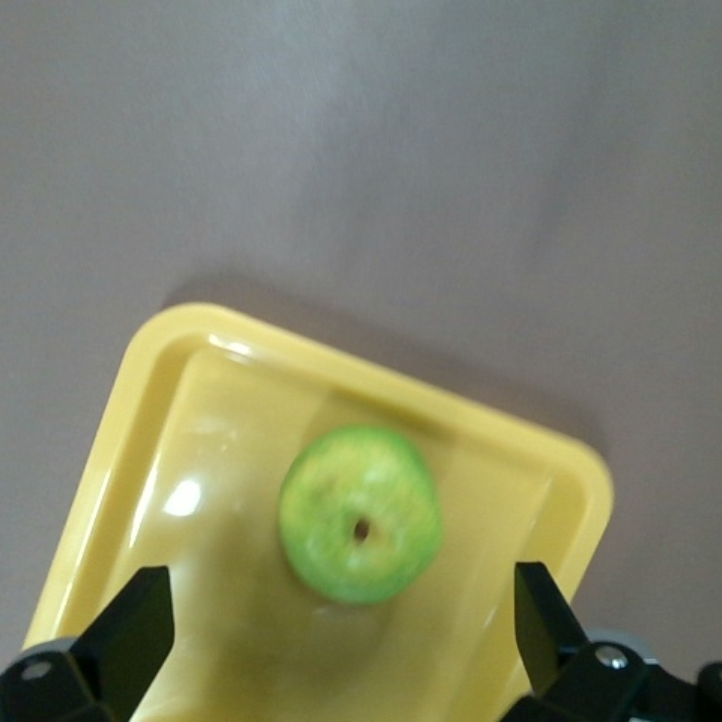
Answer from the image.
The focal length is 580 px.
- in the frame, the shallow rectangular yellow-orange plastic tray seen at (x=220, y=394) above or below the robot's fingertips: above
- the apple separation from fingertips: 3.6 inches
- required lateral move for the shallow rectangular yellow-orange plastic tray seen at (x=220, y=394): left
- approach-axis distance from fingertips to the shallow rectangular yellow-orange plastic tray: 5.7 inches
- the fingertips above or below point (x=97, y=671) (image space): above
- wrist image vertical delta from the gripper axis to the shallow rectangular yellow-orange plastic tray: 1.1 inches up
